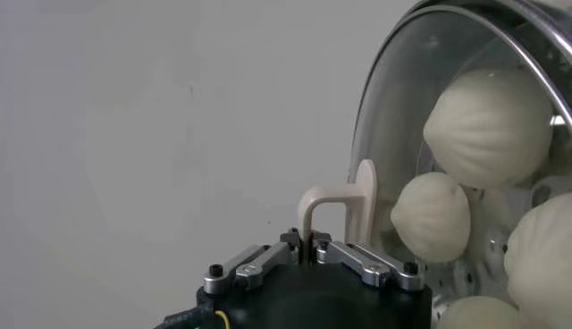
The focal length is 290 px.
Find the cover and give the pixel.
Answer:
(407, 116)

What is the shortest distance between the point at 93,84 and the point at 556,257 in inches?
24.04

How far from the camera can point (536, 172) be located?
18.9 cm

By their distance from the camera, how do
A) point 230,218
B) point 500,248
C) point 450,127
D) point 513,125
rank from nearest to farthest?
point 513,125, point 450,127, point 500,248, point 230,218

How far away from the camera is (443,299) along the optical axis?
269 millimetres

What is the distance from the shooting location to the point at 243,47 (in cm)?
47.9

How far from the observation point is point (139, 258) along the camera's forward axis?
0.53m

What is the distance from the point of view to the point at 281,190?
51.0 centimetres

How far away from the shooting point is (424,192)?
24.5 centimetres

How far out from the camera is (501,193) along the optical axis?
22.3cm

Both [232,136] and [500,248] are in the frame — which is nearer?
[500,248]

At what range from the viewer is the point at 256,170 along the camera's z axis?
19.95 inches

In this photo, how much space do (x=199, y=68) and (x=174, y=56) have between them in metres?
0.05

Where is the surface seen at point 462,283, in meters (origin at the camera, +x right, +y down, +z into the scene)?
(0.145, 0.097, 0.243)

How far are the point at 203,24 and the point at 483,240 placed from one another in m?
0.48

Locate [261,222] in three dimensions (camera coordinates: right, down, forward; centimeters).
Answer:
(-4.8, 9.6, 51.6)

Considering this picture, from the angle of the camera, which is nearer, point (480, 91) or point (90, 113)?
point (480, 91)

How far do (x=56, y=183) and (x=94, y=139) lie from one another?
0.355 ft
